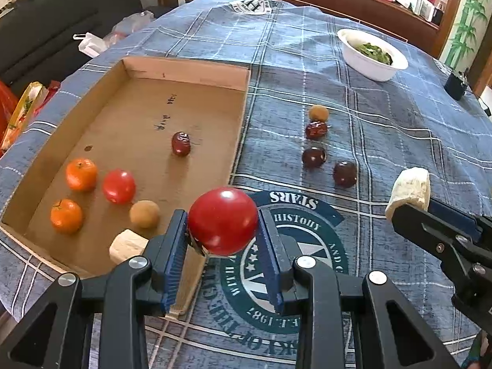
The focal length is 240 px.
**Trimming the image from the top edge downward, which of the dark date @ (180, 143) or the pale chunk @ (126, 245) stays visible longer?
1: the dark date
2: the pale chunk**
2

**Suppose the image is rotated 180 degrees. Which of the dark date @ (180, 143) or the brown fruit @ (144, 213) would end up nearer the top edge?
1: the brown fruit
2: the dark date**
1

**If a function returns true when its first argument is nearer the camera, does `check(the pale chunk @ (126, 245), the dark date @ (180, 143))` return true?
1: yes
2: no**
1

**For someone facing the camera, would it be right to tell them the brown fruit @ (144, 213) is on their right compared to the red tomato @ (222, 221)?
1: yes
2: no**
1

